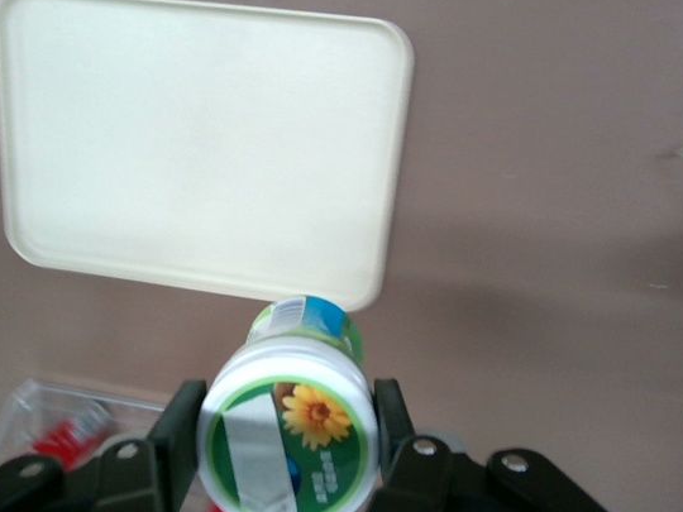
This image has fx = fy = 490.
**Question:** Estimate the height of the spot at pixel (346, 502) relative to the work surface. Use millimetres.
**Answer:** 341

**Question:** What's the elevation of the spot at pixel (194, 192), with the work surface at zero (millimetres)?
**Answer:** 0

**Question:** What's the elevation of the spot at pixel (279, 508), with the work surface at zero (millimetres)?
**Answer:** 343

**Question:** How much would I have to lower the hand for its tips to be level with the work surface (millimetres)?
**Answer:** 320

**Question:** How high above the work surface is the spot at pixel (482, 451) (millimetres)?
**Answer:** 0

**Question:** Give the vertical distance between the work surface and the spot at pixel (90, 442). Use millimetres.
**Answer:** 31

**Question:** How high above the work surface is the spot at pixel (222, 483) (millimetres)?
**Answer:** 343

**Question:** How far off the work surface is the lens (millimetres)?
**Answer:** 455

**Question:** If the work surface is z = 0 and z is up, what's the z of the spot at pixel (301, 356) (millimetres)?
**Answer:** 332

